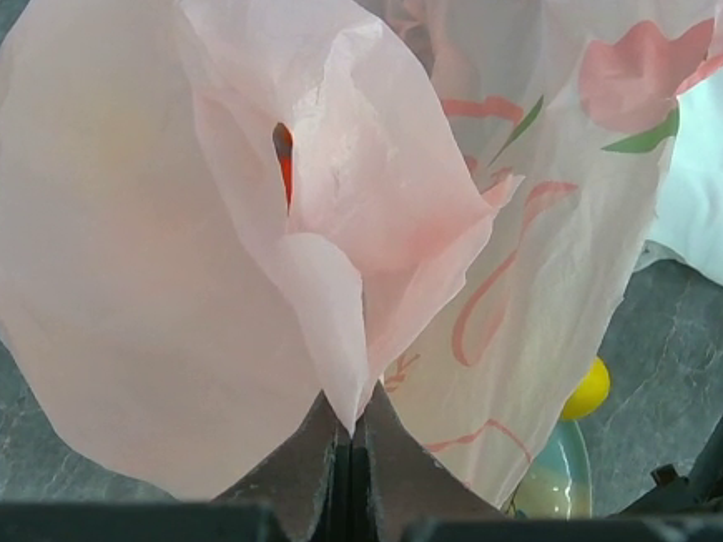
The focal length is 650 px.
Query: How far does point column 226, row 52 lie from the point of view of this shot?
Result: about 14 cm
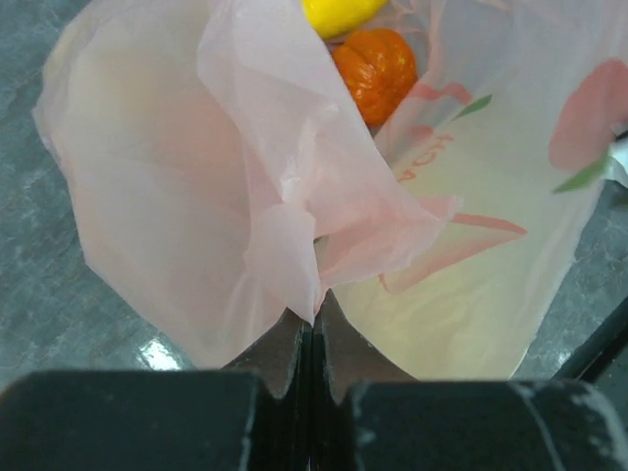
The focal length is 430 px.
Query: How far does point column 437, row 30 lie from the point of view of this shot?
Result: about 38 cm
